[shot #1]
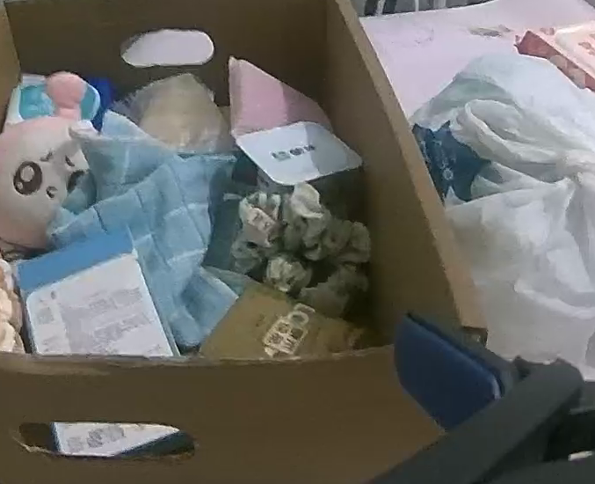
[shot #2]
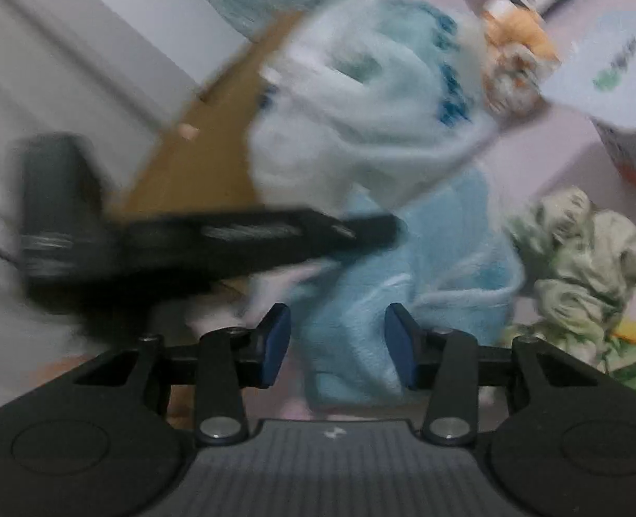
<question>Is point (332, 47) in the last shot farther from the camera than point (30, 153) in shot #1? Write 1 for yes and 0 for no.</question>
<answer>0</answer>
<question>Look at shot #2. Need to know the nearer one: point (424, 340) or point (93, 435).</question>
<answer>point (93, 435)</answer>
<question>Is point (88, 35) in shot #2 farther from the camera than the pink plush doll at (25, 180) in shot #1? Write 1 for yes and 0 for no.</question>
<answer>1</answer>
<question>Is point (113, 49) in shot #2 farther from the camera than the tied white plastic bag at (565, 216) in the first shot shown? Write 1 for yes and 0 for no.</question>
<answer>1</answer>
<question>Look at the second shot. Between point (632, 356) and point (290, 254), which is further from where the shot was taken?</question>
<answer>point (290, 254)</answer>
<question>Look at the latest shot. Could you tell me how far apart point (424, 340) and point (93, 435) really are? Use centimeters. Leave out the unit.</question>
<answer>7.9</answer>
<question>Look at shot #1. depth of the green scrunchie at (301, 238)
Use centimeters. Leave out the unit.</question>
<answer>36.9</answer>
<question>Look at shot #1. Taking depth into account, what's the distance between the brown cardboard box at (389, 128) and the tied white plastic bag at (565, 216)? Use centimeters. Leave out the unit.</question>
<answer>11.4</answer>
